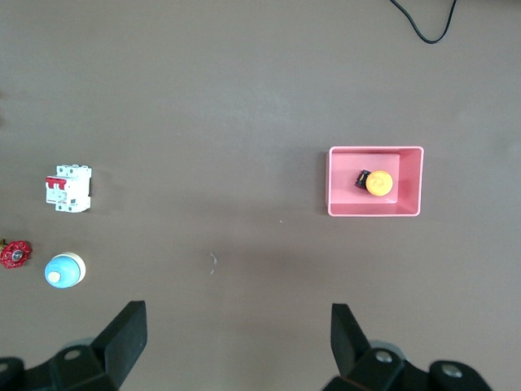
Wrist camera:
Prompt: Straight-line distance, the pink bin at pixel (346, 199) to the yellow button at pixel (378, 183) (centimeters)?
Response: 9.4

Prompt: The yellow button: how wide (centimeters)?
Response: 4.0

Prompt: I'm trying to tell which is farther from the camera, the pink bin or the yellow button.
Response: pink bin

